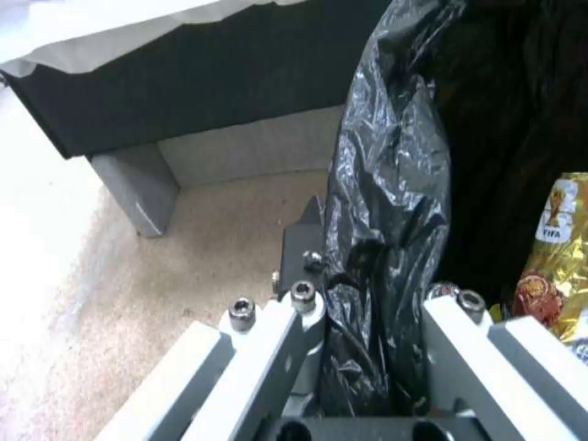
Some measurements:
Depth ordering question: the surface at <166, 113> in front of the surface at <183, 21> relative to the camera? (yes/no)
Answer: no
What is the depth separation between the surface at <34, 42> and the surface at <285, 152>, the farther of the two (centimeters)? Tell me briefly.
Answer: 30 centimeters farther.
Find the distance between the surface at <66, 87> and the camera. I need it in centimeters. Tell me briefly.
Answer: About 42 centimeters from the camera.
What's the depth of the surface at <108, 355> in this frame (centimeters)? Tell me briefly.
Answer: The depth is 48 centimeters.
